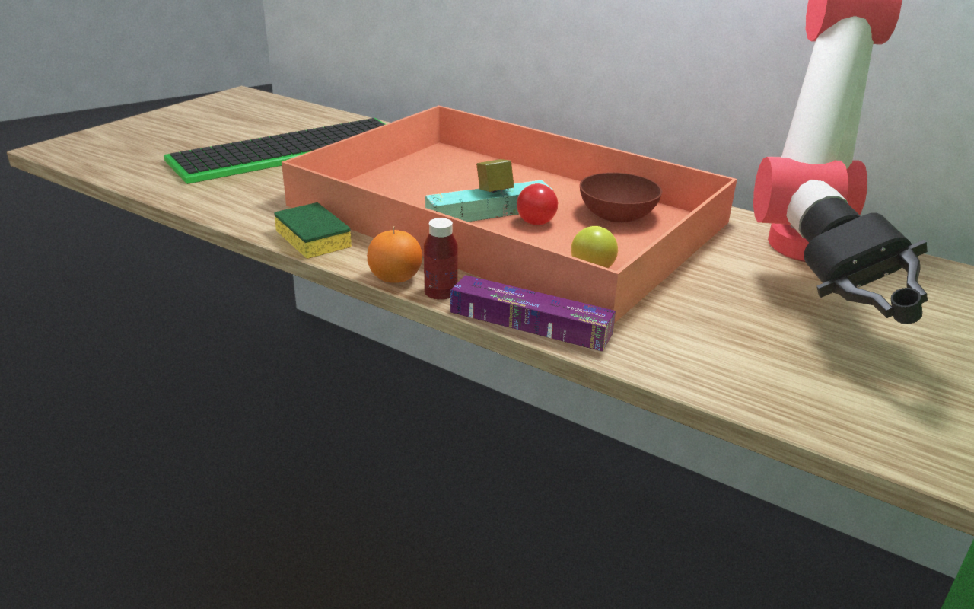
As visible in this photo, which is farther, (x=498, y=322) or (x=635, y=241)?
(x=635, y=241)

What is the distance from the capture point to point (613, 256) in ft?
3.631

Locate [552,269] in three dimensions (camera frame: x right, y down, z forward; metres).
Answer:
(0.085, -0.045, 1.040)

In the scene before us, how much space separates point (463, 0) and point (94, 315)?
1407 mm

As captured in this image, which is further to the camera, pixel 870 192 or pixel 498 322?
pixel 870 192

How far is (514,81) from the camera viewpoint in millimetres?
1615

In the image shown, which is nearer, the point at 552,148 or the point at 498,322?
the point at 498,322

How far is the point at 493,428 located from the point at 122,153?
98.0 centimetres

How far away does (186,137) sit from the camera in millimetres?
1586

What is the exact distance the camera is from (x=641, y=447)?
183.2 centimetres

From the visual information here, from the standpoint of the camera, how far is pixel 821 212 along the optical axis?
0.996 meters

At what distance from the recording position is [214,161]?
1439mm

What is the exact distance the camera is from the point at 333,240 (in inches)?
45.91

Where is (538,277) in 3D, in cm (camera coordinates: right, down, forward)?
(6.8, -3.6, 105.9)

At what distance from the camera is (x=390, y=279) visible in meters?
1.076

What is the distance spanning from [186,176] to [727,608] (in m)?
1.228

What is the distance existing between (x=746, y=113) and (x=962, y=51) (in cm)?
32.9
